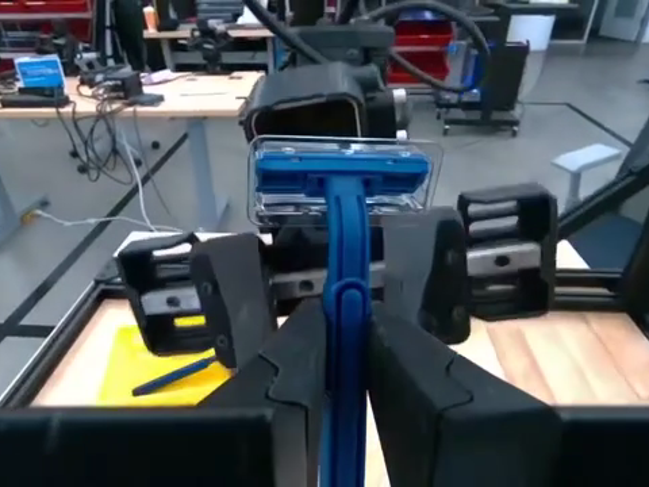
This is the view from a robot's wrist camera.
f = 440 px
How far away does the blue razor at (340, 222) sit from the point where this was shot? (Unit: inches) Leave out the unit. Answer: 4.0
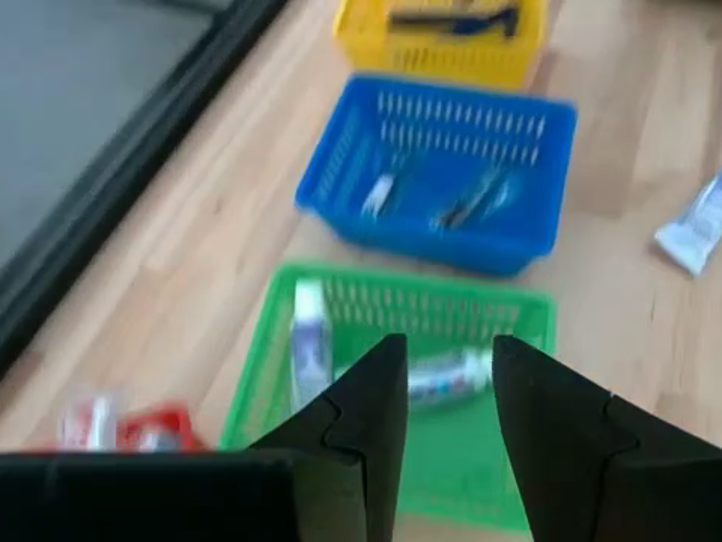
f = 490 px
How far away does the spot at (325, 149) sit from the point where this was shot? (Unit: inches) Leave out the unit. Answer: 12.3
